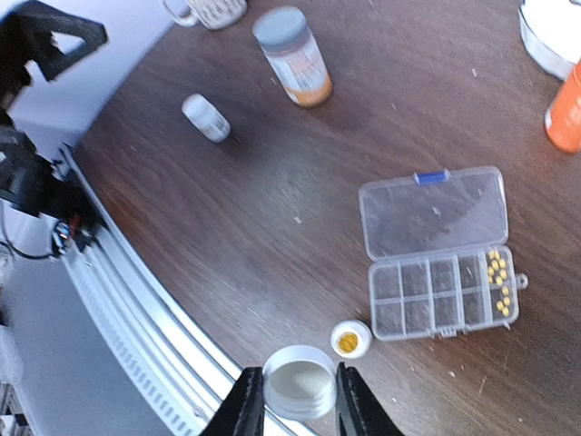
1. At what distance from the camera does the white cap at (298, 392) appear?
86mm
2. At what distance from the camera does the pill box at (433, 214) appear?
256mm
3. Work out whether the spot at pixel (108, 84) or the spot at pixel (252, 397) is the more distant one.
The spot at pixel (108, 84)
4. Checking: how far is the pills at (498, 278) from my camera right now?
218mm
5. What's the depth of the spot at pixel (297, 104) in this frame?
353mm
6. I'd like the distance from the camera to the spot at pixel (452, 169).
271mm
